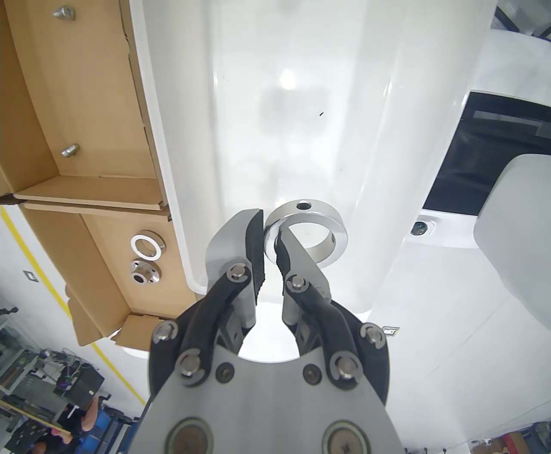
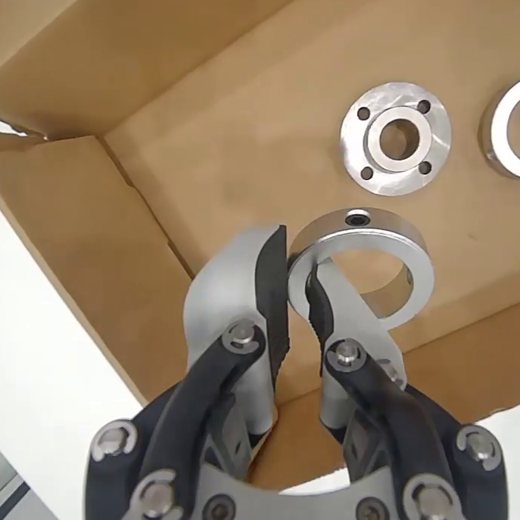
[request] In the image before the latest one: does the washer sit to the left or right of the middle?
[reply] Left.
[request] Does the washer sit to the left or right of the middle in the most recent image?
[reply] Right.
